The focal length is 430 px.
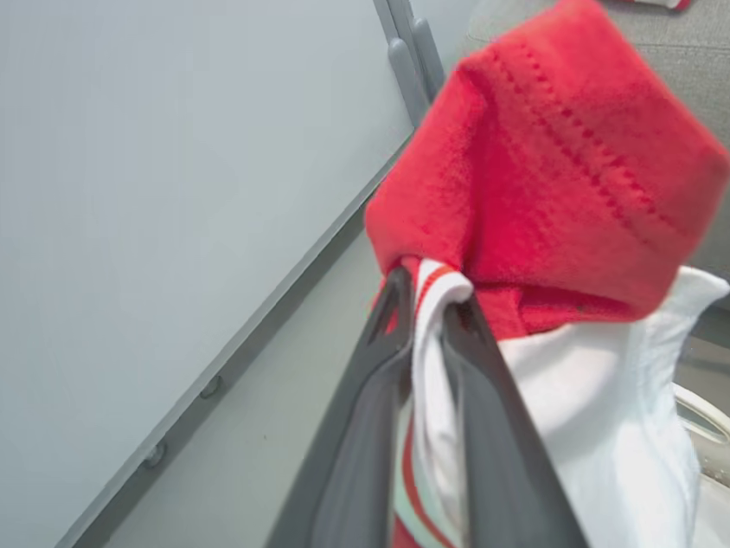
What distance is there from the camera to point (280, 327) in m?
0.70

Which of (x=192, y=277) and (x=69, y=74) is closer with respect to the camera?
(x=69, y=74)

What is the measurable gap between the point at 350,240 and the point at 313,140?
0.21 meters

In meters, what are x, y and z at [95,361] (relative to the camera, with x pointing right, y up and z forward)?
(-0.290, -0.094, 0.487)

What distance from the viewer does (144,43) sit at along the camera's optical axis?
0.42m

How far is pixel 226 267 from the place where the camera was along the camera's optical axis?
565 millimetres

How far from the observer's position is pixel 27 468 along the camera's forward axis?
0.47 meters

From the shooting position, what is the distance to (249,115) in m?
0.52

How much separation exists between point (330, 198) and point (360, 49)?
21.9 centimetres

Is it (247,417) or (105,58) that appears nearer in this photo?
(105,58)

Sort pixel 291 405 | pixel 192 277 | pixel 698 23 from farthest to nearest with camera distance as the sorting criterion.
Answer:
pixel 291 405 > pixel 192 277 > pixel 698 23

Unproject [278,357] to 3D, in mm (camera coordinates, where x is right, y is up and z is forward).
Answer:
(-130, -126, 670)

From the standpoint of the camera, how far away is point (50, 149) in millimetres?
395

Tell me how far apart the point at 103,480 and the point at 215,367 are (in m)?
0.18

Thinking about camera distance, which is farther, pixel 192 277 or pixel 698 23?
pixel 192 277

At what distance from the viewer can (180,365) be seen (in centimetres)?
56.3

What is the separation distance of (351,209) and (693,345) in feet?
1.67

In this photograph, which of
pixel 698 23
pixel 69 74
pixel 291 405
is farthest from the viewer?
pixel 291 405

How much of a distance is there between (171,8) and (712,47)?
47.9 centimetres

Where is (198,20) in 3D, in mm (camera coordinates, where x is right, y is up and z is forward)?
(-172, 265, 441)

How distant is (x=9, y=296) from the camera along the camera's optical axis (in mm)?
412

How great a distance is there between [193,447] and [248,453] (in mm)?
97

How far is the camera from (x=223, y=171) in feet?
1.70
